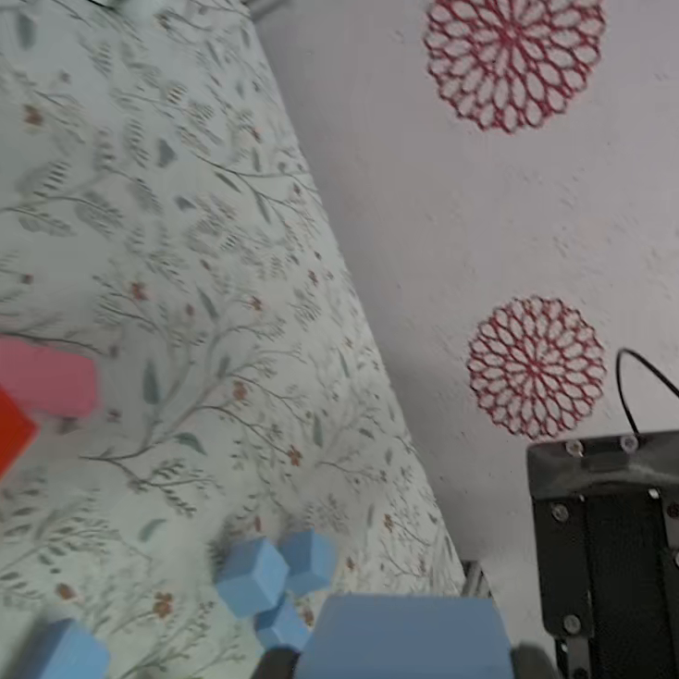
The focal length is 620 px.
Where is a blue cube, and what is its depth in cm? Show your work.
Pixel: (250, 580)
Edge pixels: (222, 600), (281, 555)
Apparent span = √((281 - 222)² + (600 - 555)²) = 74 px
Physical span ≈ 4.3 cm
Depth = focal length · physical span / apparent span = 620 · 4.3 / 74 = 36.0 cm
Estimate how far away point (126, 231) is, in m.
0.389
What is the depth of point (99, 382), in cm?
33.5
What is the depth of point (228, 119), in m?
0.549
